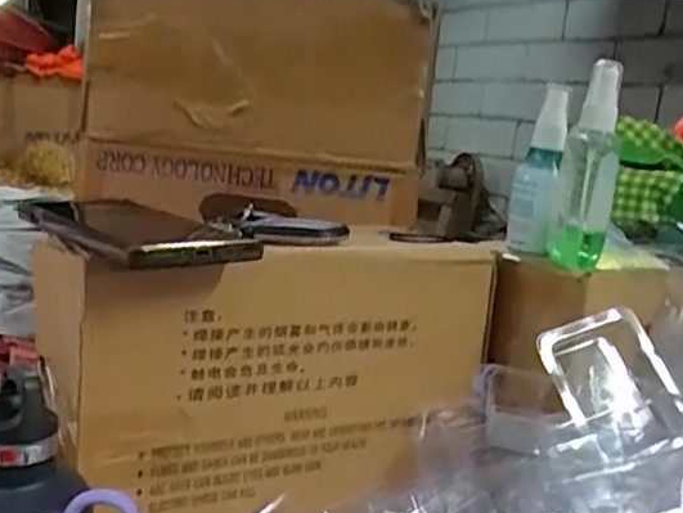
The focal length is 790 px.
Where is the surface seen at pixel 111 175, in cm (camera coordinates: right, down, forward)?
(-21.0, -7.4, 71.8)

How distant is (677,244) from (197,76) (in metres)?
0.43

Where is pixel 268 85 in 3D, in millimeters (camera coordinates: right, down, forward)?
(-68, -158, 725)

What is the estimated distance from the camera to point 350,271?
484 mm

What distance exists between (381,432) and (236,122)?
348 mm

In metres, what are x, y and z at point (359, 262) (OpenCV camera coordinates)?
(0.011, 0.004, 0.487)

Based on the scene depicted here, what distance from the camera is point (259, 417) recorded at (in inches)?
18.85

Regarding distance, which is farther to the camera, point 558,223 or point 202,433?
point 558,223

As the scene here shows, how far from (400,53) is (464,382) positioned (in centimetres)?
38.3

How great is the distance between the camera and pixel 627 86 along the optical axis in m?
1.69

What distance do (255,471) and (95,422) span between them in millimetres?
107

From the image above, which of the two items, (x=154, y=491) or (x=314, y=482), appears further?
(x=314, y=482)

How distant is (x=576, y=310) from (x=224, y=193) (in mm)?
361

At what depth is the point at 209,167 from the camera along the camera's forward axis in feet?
2.37

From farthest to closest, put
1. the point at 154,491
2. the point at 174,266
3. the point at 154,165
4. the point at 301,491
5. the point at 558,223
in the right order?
the point at 154,165
the point at 558,223
the point at 301,491
the point at 154,491
the point at 174,266

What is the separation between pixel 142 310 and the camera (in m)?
0.42

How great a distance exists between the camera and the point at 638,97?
1731mm

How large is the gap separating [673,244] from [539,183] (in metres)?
0.14

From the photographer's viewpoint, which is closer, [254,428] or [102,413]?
[102,413]

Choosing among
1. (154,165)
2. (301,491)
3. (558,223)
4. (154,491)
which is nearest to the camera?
(154,491)

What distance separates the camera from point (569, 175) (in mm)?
546

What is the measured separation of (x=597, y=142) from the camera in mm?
527

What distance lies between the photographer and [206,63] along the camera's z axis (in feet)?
2.28
